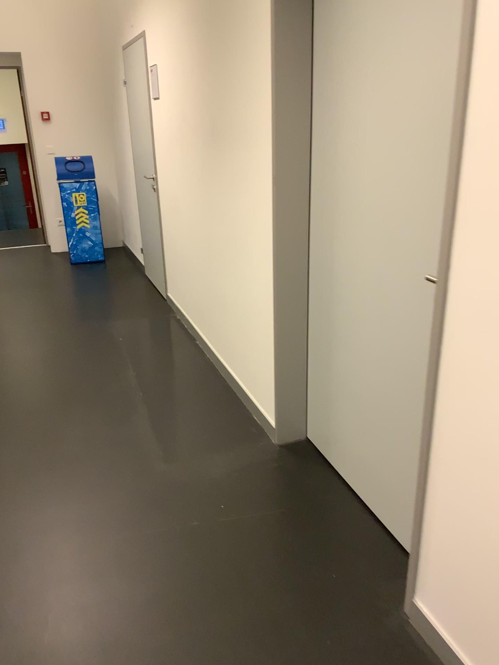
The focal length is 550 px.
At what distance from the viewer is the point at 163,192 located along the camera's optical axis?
13.7 ft

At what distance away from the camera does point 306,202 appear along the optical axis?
87.8 inches

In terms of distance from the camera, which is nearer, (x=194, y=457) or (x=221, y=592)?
(x=221, y=592)

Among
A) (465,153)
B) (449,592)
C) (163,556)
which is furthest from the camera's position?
(163,556)

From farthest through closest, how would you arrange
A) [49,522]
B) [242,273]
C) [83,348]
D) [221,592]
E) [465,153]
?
1. [83,348]
2. [242,273]
3. [49,522]
4. [221,592]
5. [465,153]

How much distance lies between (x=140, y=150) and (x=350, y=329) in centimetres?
337

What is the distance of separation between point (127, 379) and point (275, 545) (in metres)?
1.60

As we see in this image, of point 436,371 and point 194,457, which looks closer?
point 436,371

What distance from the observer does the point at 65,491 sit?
2291mm

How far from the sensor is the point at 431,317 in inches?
60.8

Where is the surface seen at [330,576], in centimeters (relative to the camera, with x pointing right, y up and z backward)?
(27, -84, -184)

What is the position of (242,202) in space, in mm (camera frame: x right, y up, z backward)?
(-31, 571, -2568)

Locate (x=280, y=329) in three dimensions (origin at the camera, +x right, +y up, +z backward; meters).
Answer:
(0.14, -0.02, -2.44)

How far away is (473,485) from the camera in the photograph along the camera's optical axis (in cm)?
132

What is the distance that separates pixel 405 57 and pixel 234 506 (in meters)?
1.68

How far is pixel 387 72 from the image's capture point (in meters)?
1.64

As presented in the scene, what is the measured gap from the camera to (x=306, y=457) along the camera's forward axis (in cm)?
251

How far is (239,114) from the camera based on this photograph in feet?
7.99

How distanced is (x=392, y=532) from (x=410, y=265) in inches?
38.7

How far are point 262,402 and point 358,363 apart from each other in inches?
30.5

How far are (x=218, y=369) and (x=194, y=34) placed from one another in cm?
191

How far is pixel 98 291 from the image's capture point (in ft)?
16.4

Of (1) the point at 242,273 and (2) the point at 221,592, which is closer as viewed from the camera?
(2) the point at 221,592
